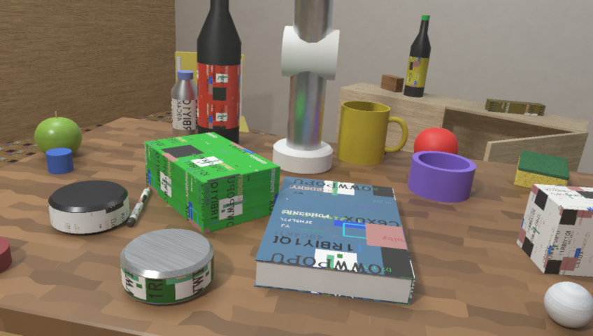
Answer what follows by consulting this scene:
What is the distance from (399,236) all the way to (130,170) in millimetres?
425

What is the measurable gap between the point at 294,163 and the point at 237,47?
224 millimetres

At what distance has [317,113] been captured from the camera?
70.9cm

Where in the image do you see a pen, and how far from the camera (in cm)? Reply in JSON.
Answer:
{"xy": [138, 208], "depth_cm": 55.5}

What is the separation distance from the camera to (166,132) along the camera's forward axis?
34.86 inches

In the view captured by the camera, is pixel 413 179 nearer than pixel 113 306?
No

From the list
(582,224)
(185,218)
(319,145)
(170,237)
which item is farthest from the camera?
(319,145)

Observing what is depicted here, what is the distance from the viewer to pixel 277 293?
427mm

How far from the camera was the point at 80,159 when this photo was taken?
0.716 meters

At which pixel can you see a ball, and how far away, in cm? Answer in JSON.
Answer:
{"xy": [569, 304], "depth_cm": 39.2}

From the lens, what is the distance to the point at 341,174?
735 mm

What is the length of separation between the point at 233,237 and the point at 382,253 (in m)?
0.173

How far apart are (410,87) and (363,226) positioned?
1.339 metres

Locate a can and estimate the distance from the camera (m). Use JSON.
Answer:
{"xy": [89, 207], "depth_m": 0.491}

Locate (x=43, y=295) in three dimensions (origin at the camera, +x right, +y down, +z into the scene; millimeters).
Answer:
(-226, 113, 402)

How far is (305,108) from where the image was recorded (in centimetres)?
70.1

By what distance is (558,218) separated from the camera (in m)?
0.472

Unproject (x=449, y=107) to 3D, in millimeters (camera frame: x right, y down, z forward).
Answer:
(549, -218, 1616)

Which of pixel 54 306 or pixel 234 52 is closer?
pixel 54 306

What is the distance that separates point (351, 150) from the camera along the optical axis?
2.567 feet
